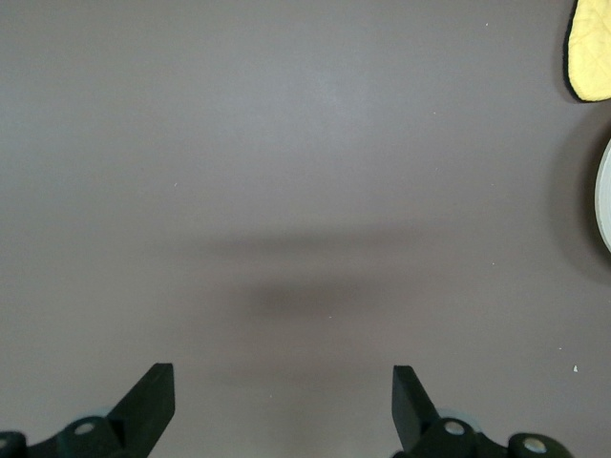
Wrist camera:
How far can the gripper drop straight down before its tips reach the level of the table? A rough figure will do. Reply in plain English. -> The tips are 37cm up.
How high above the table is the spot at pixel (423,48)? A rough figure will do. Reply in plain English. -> Its height is 0cm.
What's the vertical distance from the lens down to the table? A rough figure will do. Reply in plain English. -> The camera is at 52cm.
